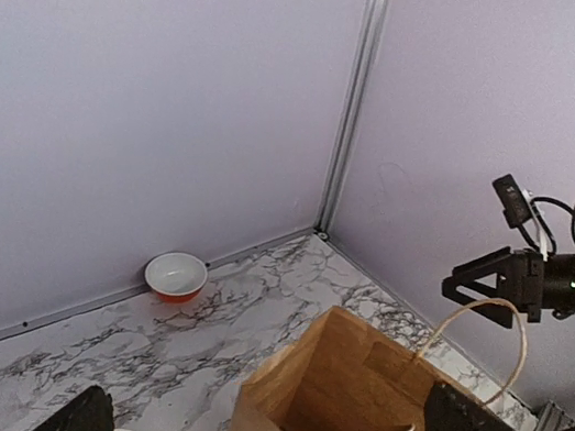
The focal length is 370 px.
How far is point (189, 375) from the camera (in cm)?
56.6
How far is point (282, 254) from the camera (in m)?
0.863
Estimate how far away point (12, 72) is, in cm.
39.3
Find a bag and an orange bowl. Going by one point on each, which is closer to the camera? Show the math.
Bag: at (343, 382), depth: about 34.9 cm
Orange bowl: at (175, 275), depth: about 71.6 cm
Compare the depths: 34.9 < 71.6
Closer to the camera: bag
